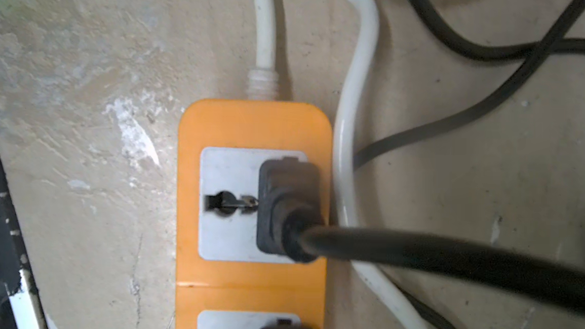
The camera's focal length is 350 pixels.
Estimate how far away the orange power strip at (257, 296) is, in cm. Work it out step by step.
Real size ≈ 4.8 cm
Edge pixels: (176, 295), (324, 298)
Size in pixels = √((324 − 176)² + (298 − 295)²) = 148 px
Distance from the camera = focal length × real size ÷ size in pixels = 350 × 4.8 ÷ 148 = 11.4 cm
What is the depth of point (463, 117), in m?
0.13
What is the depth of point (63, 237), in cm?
14.2
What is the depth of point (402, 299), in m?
0.11
